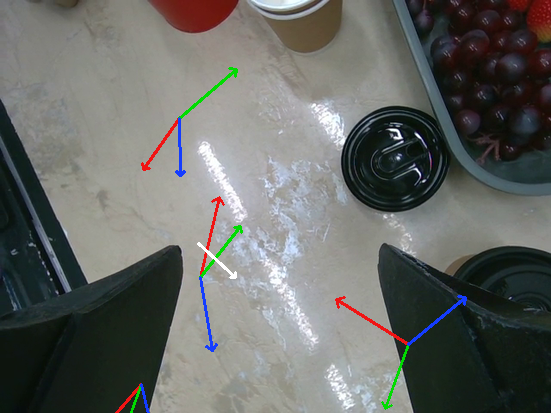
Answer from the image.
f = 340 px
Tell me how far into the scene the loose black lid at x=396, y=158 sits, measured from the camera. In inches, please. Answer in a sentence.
The camera's distance to the loose black lid at x=396, y=158 comes out to 11.9 inches.
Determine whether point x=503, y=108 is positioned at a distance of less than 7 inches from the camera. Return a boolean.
False
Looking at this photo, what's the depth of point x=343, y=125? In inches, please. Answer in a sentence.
Seen from the camera, point x=343, y=125 lies at a depth of 13.3 inches.
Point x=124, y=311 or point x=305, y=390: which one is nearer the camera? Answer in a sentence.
Of the two, point x=124, y=311 and point x=305, y=390, the one nearest the camera is point x=124, y=311.
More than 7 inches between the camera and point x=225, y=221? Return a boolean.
True
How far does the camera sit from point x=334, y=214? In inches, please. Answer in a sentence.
Looking through the camera, point x=334, y=214 is about 13.3 inches away.
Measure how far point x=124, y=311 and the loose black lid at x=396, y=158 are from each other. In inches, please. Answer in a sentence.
The actual distance between point x=124, y=311 and the loose black lid at x=396, y=158 is close to 10.4 inches.
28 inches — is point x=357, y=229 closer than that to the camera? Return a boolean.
True
